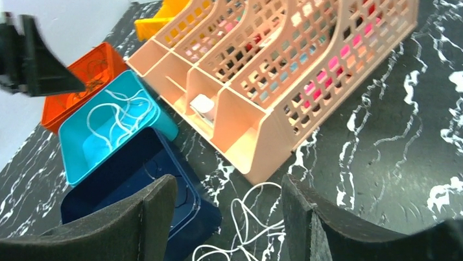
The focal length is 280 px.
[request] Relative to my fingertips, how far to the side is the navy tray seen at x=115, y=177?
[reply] left by 19.1 centimeters
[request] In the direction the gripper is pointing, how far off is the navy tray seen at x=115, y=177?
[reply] 17.1 centimeters
